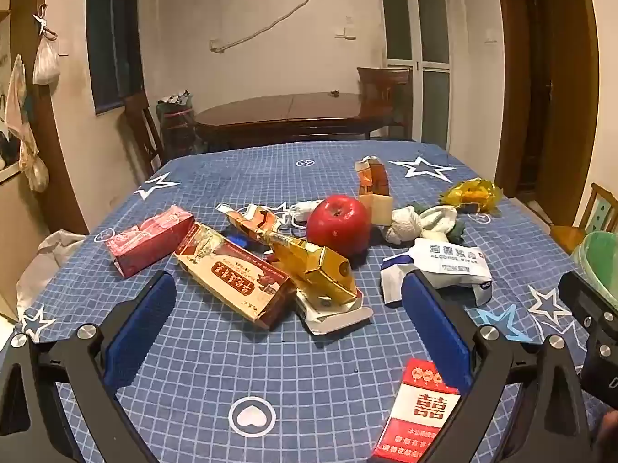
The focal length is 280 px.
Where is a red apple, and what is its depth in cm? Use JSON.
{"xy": [337, 224], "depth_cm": 31.2}
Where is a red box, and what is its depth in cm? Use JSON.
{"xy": [147, 242], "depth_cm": 33.9}
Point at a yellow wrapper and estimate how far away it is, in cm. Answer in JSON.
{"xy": [477, 195], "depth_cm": 38.2}
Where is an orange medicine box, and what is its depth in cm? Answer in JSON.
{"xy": [254, 288], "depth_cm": 25.5}
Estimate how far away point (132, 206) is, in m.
0.516
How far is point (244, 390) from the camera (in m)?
0.186
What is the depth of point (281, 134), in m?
1.106
